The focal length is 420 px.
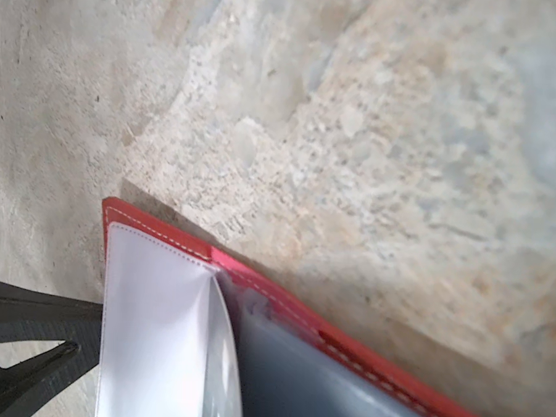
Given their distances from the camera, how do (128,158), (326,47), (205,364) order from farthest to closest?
(128,158) → (205,364) → (326,47)

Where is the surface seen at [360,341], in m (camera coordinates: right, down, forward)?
(0.016, 0.026, 0.084)

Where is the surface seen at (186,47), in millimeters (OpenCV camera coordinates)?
(-27, -42, 118)

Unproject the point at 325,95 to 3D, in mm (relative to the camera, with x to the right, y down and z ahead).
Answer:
(9, -21, 87)

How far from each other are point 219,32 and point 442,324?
0.082m

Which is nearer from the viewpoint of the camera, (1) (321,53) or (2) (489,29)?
(2) (489,29)

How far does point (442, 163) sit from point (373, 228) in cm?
1.7

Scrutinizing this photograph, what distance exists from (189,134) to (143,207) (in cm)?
3.7

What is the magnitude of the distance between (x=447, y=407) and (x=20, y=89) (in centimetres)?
26.4

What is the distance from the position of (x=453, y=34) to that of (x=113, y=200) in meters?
0.125

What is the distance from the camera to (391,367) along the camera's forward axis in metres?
0.079

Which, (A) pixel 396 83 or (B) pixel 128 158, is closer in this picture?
(A) pixel 396 83

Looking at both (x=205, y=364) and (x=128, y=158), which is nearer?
(x=205, y=364)

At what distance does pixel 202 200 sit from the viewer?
0.390 feet

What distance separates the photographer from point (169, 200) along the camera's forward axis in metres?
0.131

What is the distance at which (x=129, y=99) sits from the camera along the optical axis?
0.144 metres

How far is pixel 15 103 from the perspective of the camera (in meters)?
0.245

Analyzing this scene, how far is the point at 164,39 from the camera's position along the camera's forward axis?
0.125 meters

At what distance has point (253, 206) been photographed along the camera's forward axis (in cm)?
10.4

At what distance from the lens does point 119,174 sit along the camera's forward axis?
15.5 centimetres

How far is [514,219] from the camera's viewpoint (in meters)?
0.065

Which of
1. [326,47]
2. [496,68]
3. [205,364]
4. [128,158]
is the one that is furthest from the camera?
[128,158]

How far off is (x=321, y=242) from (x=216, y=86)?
0.161 ft
